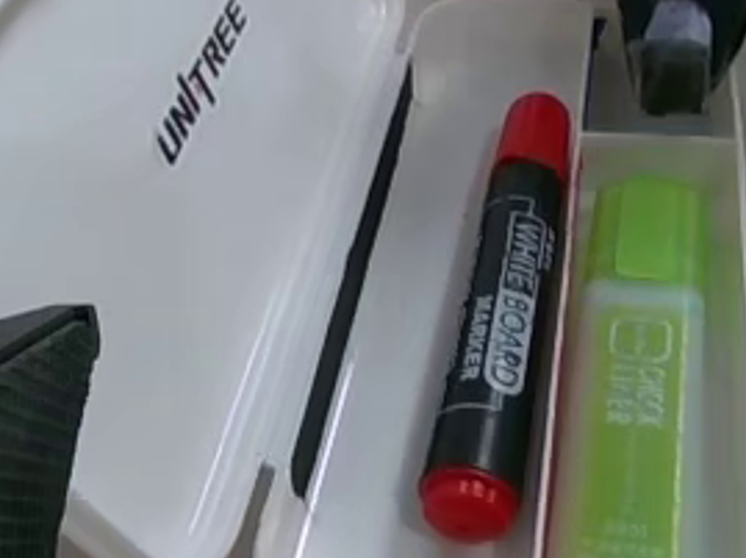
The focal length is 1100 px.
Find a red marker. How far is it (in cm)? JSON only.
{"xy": [475, 462], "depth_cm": 19.8}
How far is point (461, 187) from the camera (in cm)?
27.4
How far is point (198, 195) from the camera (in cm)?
21.5
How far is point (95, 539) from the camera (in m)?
0.17
